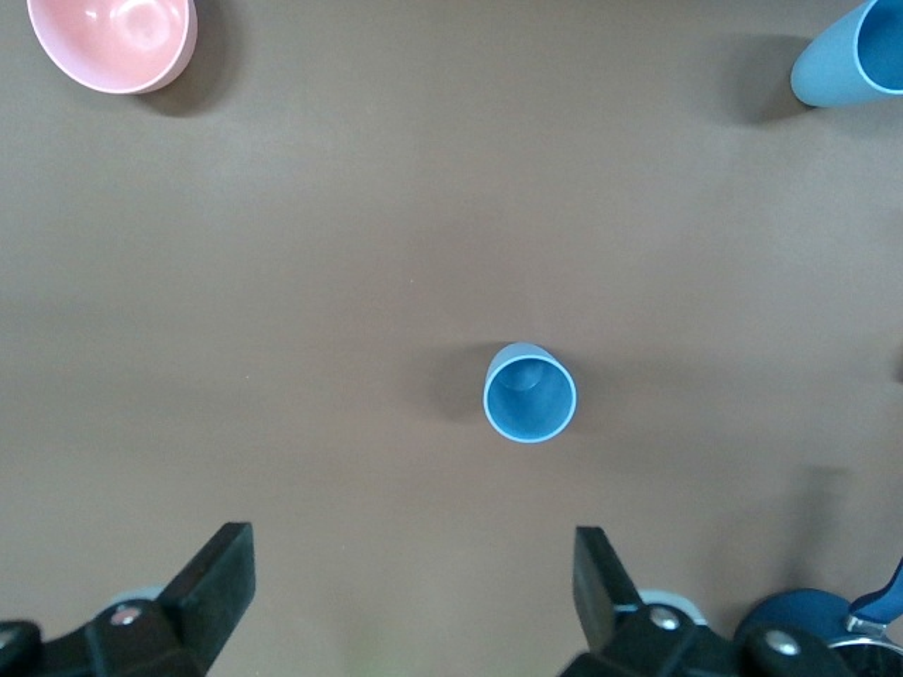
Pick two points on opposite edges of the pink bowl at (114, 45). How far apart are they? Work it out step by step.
Physical span: about 12.1 cm
Edges: (43, 47), (194, 47)
Span in the image = 194 - 43 = 151 px
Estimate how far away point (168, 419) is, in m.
0.588
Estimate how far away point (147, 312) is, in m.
0.562
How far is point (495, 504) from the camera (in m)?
0.599
